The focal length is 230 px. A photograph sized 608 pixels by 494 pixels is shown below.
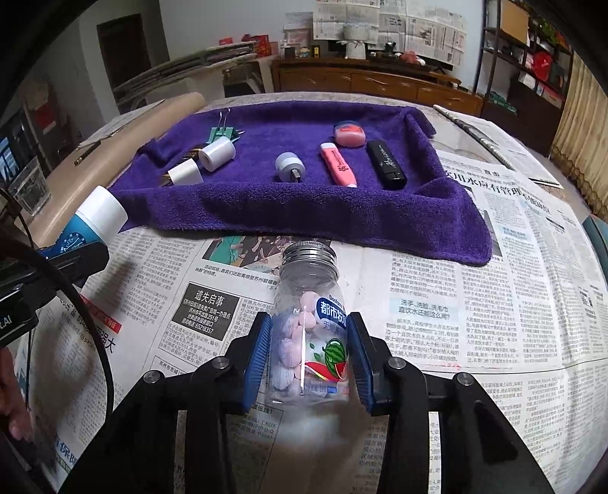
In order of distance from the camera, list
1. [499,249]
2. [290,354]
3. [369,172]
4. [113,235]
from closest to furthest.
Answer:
[290,354] < [113,235] < [499,249] < [369,172]

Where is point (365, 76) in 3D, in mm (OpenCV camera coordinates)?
(463, -1479, 1429)

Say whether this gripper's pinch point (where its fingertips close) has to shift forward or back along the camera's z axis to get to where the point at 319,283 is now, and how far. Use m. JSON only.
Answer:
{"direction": "back", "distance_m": 0.023}

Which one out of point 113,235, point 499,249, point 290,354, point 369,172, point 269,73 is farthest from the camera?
point 269,73

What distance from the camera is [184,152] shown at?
0.269 m

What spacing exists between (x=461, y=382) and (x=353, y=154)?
0.227 metres

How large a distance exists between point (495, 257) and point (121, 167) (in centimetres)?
52.5

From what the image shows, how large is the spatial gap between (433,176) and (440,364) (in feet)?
0.466

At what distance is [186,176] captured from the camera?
191 millimetres

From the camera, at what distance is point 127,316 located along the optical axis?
0.134 meters

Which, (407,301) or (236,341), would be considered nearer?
(236,341)

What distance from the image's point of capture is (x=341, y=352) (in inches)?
3.65

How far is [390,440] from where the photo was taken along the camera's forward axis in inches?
1.79

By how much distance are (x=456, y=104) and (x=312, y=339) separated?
2.227 metres

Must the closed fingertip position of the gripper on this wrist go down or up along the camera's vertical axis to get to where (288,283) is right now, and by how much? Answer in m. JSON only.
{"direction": "up", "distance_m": 0.025}

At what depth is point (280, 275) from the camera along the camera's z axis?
123mm

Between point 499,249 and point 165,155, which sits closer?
point 499,249

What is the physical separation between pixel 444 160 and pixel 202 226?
0.275 meters

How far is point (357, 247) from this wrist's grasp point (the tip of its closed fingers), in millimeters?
64

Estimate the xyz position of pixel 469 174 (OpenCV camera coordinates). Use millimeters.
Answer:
(193, -102, 219)

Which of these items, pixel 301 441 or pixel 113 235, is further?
pixel 113 235

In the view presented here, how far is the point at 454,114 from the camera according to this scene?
0.364 m

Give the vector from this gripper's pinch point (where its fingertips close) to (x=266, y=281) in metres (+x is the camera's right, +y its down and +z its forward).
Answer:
(-0.028, -0.023, 0.019)

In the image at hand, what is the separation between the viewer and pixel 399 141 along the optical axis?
0.798 ft

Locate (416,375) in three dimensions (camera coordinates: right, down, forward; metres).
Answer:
(0.038, 0.040, 0.068)

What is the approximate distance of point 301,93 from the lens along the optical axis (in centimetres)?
42.9

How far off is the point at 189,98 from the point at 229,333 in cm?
55.9
